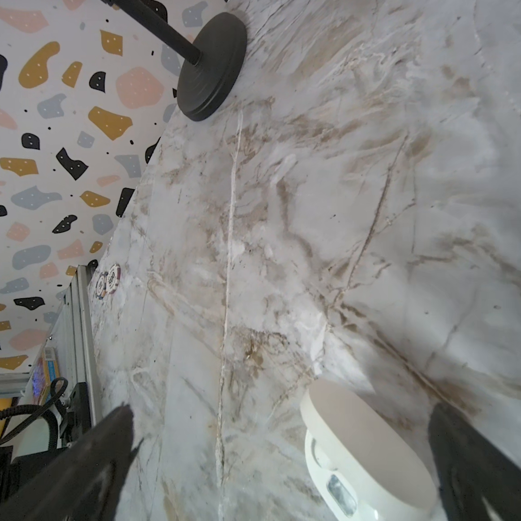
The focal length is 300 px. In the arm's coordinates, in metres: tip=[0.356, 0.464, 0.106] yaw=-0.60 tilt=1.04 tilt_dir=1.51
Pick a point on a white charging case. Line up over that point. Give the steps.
White charging case: pixel (372, 480)
Going straight down, the gripper lands at: (344, 412)
Gap right in the picture ≈ 0.012 m
Gap up in the picture ≈ -0.018 m
Picture right, in the arm's axes = (cos(yaw), sin(yaw)) = (cos(-0.60), sin(-0.60)) = (0.825, -0.565)
Picture up, in the arm's axes = (-sin(yaw), cos(yaw)) = (0.565, 0.825)
Move = gap right × picture right + gap up × picture up = 0.012 × (0.825, -0.565) + (-0.018) × (0.565, 0.825) = (0.000, -0.022) m
New position = tip + move = (0.356, 0.464) + (0.000, -0.022) = (0.356, 0.442) m
Distance to move = √(0.000² + (-0.022)²) = 0.022 m
Lined up before moving (within 0.02 m)? 0.022 ≥ 0.02, so no
